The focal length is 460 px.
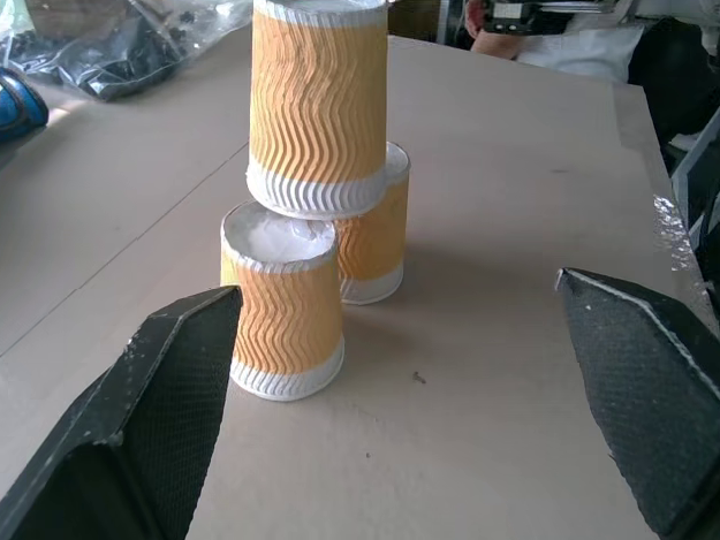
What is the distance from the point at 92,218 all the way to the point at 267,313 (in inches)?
8.04

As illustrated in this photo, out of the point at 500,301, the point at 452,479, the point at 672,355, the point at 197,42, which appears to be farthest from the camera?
the point at 197,42

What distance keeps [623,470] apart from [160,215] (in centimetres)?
32.8

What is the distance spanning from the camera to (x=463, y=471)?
0.212 metres

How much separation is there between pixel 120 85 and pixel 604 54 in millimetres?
949

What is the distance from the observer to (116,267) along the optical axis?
290mm

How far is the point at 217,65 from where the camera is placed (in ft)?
1.804

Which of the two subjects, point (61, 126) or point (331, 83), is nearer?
point (331, 83)

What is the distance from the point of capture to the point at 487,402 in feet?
0.791

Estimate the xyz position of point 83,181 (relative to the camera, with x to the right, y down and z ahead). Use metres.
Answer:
(-0.219, -0.070, 0.357)

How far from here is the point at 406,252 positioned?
326mm

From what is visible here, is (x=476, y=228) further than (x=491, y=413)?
Yes

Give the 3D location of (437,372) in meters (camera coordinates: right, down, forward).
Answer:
(0.043, 0.057, 0.253)

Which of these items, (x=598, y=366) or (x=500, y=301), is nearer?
(x=598, y=366)

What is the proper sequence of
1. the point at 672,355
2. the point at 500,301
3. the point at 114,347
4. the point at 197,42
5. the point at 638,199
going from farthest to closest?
the point at 197,42 → the point at 638,199 → the point at 500,301 → the point at 114,347 → the point at 672,355

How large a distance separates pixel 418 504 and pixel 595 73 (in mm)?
1048

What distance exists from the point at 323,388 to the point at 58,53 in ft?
1.544

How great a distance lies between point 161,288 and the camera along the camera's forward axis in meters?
0.280

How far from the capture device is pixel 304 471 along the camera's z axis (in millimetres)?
206

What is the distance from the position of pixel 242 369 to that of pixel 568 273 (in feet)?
0.560

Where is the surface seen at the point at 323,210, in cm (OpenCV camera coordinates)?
(-1.6, -2.6, 19.8)

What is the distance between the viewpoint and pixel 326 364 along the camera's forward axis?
0.231m

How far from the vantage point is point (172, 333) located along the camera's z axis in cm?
7.0
